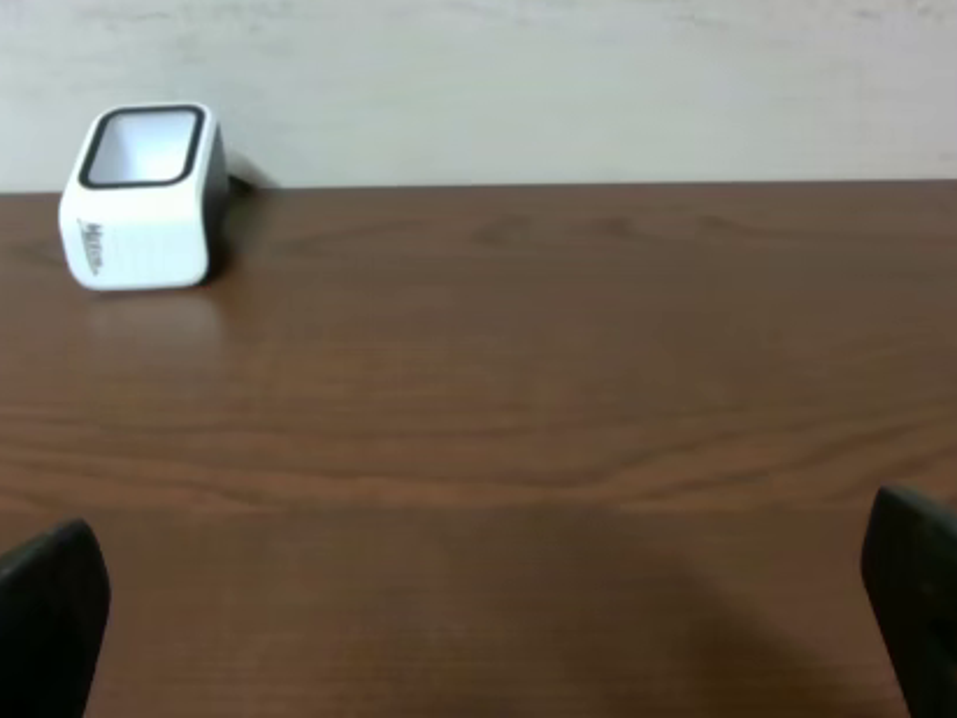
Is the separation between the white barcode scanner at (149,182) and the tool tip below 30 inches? Yes.
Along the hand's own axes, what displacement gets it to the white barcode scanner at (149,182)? Left: 7.8 inches, down: 2.3 inches, forward: 15.0 inches.
